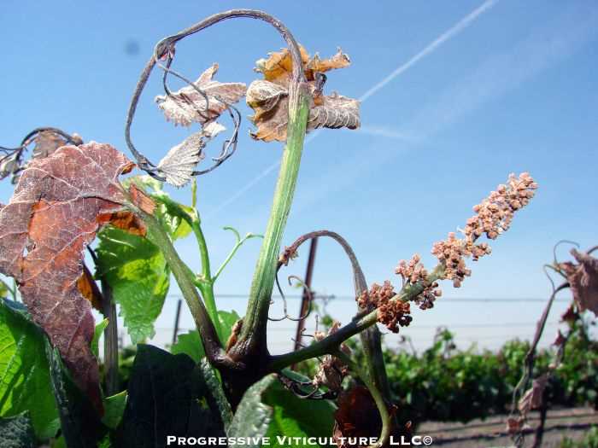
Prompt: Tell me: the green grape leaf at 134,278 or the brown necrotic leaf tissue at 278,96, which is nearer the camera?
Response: the brown necrotic leaf tissue

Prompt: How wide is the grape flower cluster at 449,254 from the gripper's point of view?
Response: 1.6 centimetres

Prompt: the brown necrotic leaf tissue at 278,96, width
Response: 4.5 centimetres

